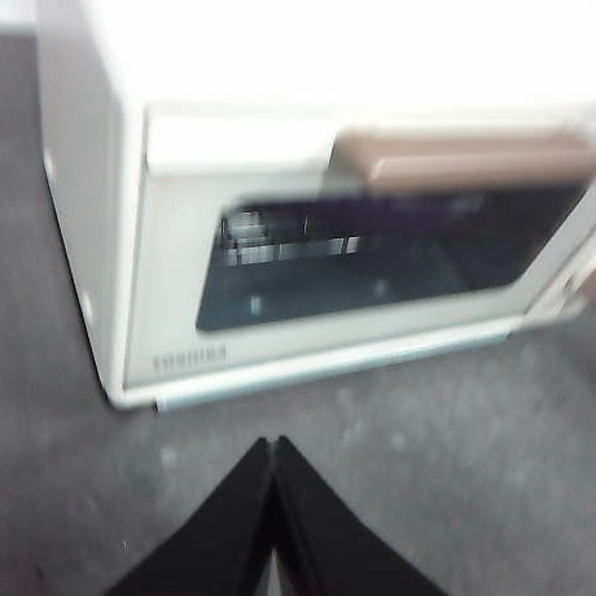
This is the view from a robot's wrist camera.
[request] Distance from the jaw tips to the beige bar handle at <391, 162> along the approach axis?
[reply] 12.1 cm
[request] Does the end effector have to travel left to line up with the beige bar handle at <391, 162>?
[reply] no
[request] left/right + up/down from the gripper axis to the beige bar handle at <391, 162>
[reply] right 4.3 cm, up 4.6 cm
